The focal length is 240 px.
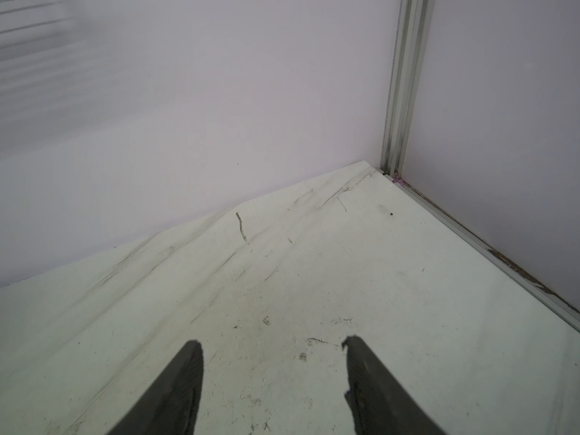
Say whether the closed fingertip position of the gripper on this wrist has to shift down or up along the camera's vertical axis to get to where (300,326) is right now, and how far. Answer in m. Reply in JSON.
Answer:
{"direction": "down", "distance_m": 0.067}

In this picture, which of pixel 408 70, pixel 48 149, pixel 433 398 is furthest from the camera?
pixel 408 70

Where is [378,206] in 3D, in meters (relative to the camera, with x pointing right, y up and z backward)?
(0.142, 0.017, -0.406)

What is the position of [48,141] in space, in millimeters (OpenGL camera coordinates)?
(-314, 92, -290)

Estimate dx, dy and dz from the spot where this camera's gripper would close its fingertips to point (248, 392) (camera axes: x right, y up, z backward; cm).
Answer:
(-3.4, -11.2, -14.6)

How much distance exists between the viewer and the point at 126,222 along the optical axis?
1.270 feet

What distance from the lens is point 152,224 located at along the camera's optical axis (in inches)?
16.04

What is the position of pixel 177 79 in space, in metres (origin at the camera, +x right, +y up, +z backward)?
(-0.150, 0.171, -0.309)

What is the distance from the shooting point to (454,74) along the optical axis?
35.1cm

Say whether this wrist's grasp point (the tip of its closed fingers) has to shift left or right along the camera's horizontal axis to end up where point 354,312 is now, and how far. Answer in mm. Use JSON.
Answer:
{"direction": "right", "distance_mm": 80}

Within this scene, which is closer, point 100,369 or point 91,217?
point 100,369

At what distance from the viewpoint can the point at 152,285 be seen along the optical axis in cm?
33.9

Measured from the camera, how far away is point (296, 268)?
338mm

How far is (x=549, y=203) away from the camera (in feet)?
0.984

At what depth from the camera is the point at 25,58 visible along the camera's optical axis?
9.59 inches

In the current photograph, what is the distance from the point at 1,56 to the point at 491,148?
0.586 metres

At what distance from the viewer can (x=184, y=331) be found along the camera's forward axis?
0.288 metres

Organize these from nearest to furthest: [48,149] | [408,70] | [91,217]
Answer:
[48,149], [91,217], [408,70]

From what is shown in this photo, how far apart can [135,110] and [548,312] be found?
522 mm

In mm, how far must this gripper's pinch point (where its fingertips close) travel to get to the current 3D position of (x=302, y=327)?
199

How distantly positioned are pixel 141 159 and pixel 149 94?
0.290 ft

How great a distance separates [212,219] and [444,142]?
0.393 meters

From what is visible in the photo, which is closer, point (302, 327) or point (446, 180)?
point (302, 327)

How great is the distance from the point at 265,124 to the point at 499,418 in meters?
0.399

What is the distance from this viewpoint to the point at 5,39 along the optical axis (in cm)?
23.1

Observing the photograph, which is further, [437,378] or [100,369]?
[100,369]

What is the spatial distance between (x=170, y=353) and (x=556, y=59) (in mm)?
492
